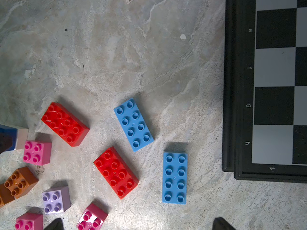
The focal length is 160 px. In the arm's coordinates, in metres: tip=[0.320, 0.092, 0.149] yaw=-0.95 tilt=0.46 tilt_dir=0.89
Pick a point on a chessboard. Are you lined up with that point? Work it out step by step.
Chessboard: at (301, 77)
Where the gripper would land: (149, 168)
Offset right in the picture ~ 0.163 m
Offset up in the picture ~ 0.106 m
Picture right, in the arm's axes = (cos(yaw), sin(yaw)) = (cos(-0.95), sin(-0.95)) = (0.582, -0.813)
Picture up, in the arm's axes = (-sin(yaw), cos(yaw)) = (0.813, 0.582)
Move = offset right * picture right + offset up * picture up = 0.163 * (0.582, -0.813) + 0.106 * (0.813, 0.582) = (0.181, -0.071) m
New position = tip + move = (0.320, 0.092) + (0.181, -0.071) = (0.501, 0.021) m
Length of the move = sqrt(0.181**2 + (-0.071)**2) = 0.194 m
Lined up (within 0.02 m)? 0.194 >= 0.02, so no
